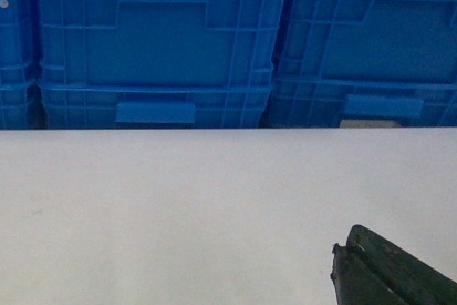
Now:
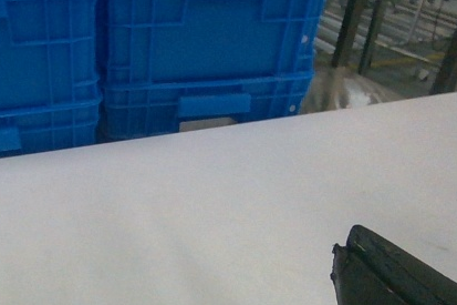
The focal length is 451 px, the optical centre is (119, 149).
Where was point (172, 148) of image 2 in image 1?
[337, 140]
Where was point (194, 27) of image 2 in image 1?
[374, 27]
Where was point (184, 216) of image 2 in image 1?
[354, 201]
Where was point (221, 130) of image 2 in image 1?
[388, 132]
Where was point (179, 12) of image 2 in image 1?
[362, 11]
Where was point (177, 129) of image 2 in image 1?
[338, 125]
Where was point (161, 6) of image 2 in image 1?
[345, 4]
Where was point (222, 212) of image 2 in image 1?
[394, 203]
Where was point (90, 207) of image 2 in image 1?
[262, 180]
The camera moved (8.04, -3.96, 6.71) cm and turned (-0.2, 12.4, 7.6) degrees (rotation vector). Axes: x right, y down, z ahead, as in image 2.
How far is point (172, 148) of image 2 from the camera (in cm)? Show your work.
Same point in image 1: (337, 140)
Lens distortion: small
Corrected for the turn = (337, 140) rotated by (0.2, -12.4, -7.6) degrees = (224, 119)
Shift in x = 224 - 172 = 52 px
Pixels from centre = 224 - 119 = 105 px
Depth = (focal length * move right - pixels from centre * move ahead) / shift = (451 * 8.04 - 105 * 6.71) / 52 = (3626.04 - 704.55) / 52 = 2921.49 / 52 = 56.2 cm
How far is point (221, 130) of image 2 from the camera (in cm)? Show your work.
Same point in image 1: (388, 132)
Lens distortion: small
Corrected for the turn = (388, 132) rotated by (0.2, -12.4, -7.6) degrees = (265, 106)
Shift in x = 265 - 221 = 44 px
Pixels from centre = 265 - 119 = 146 px
Depth = (focal length * move right - pixels from centre * move ahead) / shift = (451 * 8.04 - 146 * 6.71) / 44 = (3626.04 - 979.66) / 44 = 2646.38 / 44 = 60.1 cm
